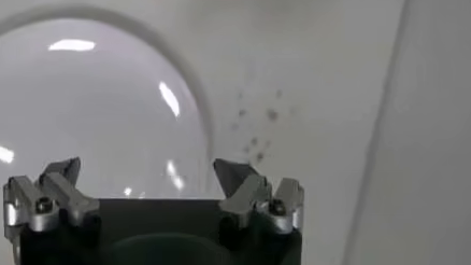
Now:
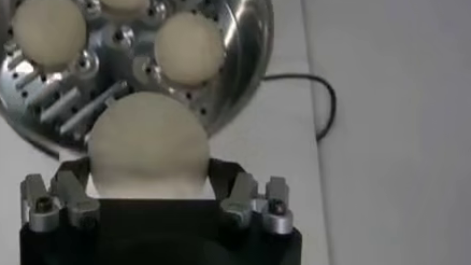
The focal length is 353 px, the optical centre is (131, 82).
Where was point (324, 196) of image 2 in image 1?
[399, 25]
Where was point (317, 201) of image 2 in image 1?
[392, 27]
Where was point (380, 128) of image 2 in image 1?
out of view
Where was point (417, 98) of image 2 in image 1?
out of view
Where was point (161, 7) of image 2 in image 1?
out of view
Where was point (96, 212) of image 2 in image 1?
on the gripper
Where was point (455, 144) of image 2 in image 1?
out of view
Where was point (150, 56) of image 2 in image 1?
out of view
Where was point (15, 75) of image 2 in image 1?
out of view
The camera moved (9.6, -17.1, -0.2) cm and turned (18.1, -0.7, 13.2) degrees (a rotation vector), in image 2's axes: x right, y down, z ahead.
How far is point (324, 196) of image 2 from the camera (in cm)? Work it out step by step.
In image 1: (399, 25)
Lens distortion: small
With the camera's turn undone = (399, 25) rotated by (-18.1, 0.7, -13.2) degrees = (391, 77)
Disparity in y = 77 - 196 = -119 px
Pixels from centre = 77 - 82 = -5 px
Depth = (focal length · move down - pixels from centre · move ahead) / disparity = (353 · (-17.1) - (-5) · (-0.2)) / (-119) = (-6036.3 - 1) / (-119) = -6037.3 / (-119) = 50.7 cm
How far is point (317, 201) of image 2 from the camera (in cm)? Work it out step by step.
In image 1: (392, 27)
Lens distortion: small
With the camera's turn undone = (392, 27) rotated by (-18.1, 0.7, -13.2) degrees = (386, 80)
Disparity in y = 80 - 201 = -121 px
Pixels from centre = 80 - 82 = -2 px
Depth = (focal length · move down - pixels from centre · move ahead) / disparity = (353 · (-17.1) - (-2) · (-0.2)) / (-121) = (-6036.3 - 0.4) / (-121) = -6036.7 / (-121) = 49.9 cm
